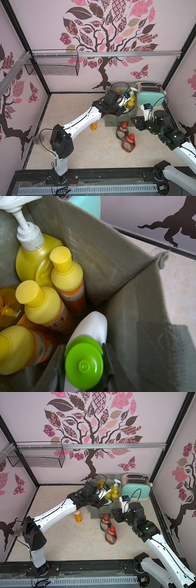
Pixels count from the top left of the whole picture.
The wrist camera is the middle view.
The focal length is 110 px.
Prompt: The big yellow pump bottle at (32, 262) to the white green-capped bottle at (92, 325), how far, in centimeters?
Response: 13.7 centimeters

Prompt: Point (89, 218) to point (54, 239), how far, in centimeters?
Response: 9.2 centimeters

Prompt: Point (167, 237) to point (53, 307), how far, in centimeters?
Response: 58.4 centimeters

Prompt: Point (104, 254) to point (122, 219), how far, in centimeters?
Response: 51.1 centimeters

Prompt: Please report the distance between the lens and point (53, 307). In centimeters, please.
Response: 15.0 centimeters

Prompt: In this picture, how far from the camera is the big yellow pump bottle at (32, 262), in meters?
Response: 0.165 meters

